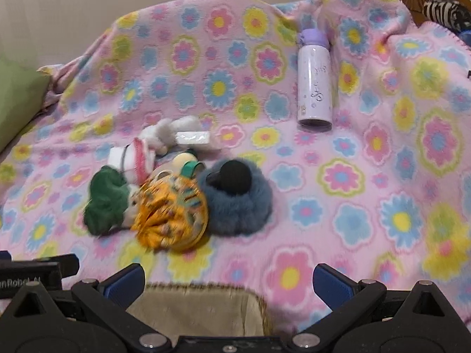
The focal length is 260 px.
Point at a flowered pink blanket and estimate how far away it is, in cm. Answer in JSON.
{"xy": [382, 188], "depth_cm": 31.0}
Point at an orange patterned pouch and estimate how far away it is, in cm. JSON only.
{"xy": [172, 212], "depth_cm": 25.8}
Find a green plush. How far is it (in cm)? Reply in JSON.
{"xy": [105, 200], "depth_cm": 29.0}
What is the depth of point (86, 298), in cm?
7.1
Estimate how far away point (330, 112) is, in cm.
41.7
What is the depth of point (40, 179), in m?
0.432
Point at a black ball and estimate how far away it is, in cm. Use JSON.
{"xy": [233, 177], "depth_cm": 27.7}
